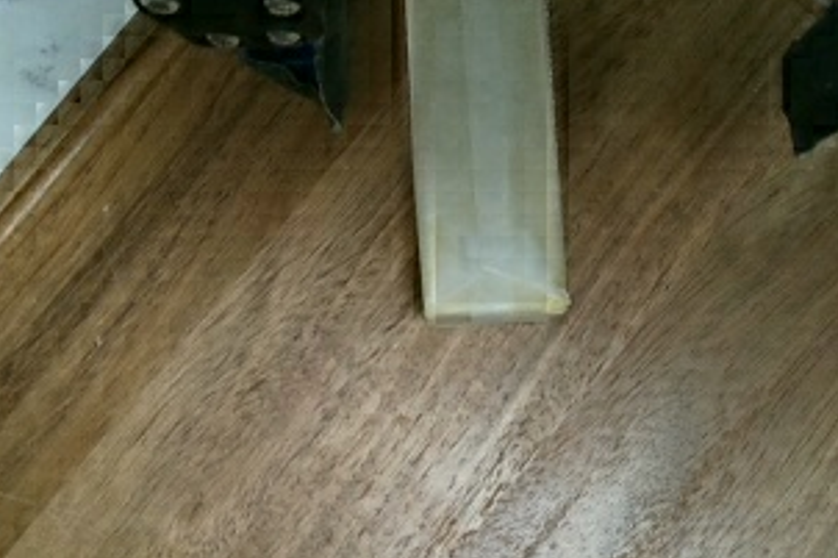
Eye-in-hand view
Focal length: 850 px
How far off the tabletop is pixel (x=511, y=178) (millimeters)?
28 millimetres

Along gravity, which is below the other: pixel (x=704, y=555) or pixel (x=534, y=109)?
Pixel (x=704, y=555)

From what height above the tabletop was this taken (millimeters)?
219 millimetres

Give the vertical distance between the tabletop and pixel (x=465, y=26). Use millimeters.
29 millimetres

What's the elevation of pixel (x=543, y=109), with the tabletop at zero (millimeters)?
28 millimetres

